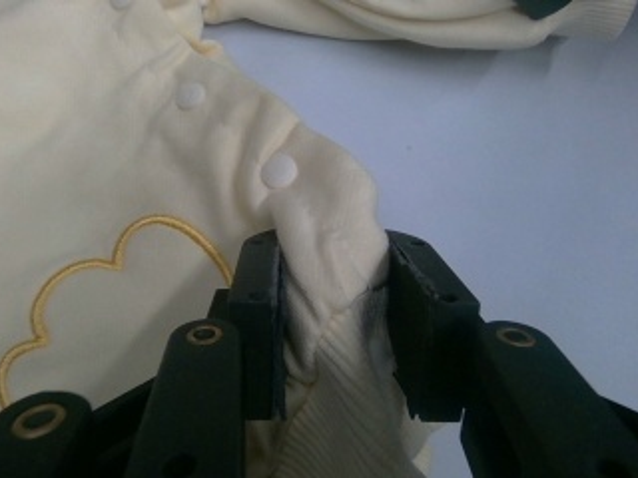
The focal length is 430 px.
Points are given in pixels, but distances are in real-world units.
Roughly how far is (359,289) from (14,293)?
7.8 centimetres

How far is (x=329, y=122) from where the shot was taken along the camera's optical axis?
16.2 centimetres

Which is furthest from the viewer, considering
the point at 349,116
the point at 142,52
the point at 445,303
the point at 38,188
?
the point at 349,116

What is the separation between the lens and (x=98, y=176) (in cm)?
11.0

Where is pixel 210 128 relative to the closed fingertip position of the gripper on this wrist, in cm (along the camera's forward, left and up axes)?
(0.0, 3.2, 3.7)

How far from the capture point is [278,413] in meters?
0.083

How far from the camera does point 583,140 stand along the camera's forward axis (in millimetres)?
189

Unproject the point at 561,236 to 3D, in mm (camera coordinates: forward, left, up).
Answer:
(170, -92, 1)

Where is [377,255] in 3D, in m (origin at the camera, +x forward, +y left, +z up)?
(0.093, -0.012, -0.004)

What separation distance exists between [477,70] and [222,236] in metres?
0.144

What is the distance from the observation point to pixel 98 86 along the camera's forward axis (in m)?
0.121

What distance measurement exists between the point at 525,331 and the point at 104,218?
9.5 cm

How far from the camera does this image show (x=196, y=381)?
0.058 meters

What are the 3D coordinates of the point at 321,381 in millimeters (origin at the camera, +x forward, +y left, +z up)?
(84, 0, -28)

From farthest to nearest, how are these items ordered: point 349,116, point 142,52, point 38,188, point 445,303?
1. point 349,116
2. point 142,52
3. point 38,188
4. point 445,303

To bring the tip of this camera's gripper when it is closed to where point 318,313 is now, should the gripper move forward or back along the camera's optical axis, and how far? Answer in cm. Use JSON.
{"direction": "back", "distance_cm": 2.8}

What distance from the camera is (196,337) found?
0.068 metres

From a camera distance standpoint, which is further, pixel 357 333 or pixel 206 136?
pixel 206 136

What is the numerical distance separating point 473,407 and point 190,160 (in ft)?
0.280

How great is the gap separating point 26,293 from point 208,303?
4.1 centimetres

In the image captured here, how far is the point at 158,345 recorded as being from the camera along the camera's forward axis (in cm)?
9.6

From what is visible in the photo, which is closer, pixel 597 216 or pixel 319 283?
pixel 319 283

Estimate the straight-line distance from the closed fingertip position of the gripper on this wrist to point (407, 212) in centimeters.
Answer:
5.5

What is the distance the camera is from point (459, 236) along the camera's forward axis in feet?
0.523

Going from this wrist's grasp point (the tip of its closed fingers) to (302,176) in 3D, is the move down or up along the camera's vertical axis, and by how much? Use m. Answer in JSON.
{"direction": "up", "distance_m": 0.022}

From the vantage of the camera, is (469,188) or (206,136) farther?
(469,188)

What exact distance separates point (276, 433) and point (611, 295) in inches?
5.63
